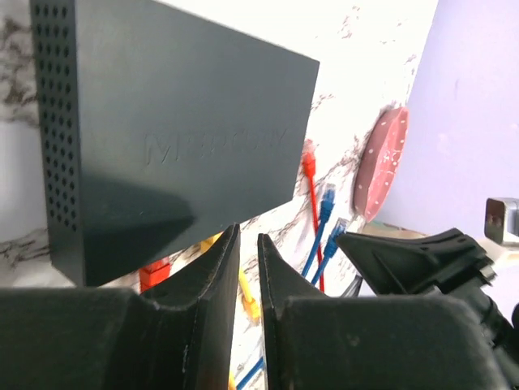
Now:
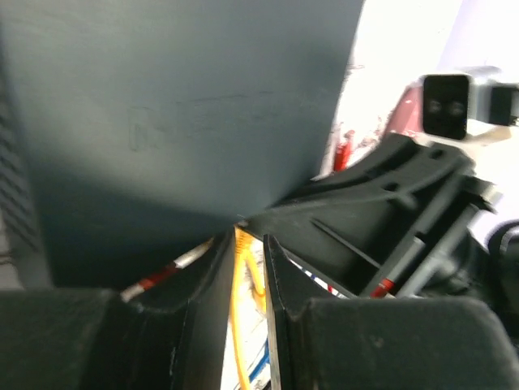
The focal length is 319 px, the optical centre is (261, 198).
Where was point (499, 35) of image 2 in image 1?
[466, 60]
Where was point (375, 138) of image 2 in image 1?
[355, 157]
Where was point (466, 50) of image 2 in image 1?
[438, 74]
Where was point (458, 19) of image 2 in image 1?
[428, 47]
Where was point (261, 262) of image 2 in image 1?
[249, 269]
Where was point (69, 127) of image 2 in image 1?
[95, 155]
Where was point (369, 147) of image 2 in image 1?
[347, 167]
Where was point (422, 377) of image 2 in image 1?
on the gripper
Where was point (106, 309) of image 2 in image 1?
on the gripper
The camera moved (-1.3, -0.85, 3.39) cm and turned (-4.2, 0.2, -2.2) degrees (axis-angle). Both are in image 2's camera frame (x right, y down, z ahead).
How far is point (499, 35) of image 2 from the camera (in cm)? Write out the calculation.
Same point in image 1: (466, 60)
Lens distortion: small
Without the rotation = (466, 60) rotated by (4.2, -0.2, 2.2) degrees = (477, 40)
Disparity in x = 477 - 499 = -22 px
Pixels from centre = 477 - 261 = 216 px
Depth = (focal length * move right - pixels from centre * move ahead) / disparity = (319 * (-1.3) - 216 * 3.39) / (-22) = (-414.7 - 732.24) / (-22) = -1146.94 / (-22) = 52.1 cm
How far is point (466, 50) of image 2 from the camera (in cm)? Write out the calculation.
Same point in image 1: (438, 74)
Lens distortion: small
Without the rotation = (438, 74) rotated by (4.2, -0.2, 2.2) degrees = (447, 54)
Disparity in x = 447 - 466 = -19 px
Pixels from centre = 447 - 261 = 186 px
Depth = (focal length * move right - pixels from centre * move ahead) / disparity = (319 * (-1.3) - 186 * 3.39) / (-19) = (-414.7 - 630.54) / (-19) = -1045.24 / (-19) = 55.0 cm
